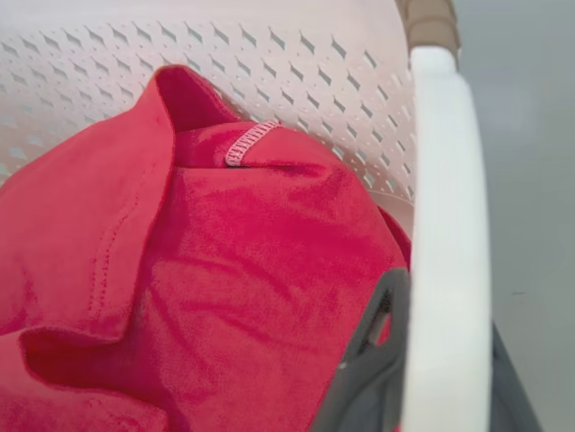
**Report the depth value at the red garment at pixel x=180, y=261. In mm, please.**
160 mm.

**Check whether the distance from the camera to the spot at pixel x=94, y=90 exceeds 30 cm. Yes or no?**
No.

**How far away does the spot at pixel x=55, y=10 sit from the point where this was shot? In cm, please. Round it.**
19 cm.

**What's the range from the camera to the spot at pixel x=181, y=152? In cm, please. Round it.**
18 cm.

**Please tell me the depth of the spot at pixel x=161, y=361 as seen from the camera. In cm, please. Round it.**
15 cm.

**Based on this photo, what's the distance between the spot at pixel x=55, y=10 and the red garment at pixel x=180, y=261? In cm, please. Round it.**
10 cm.

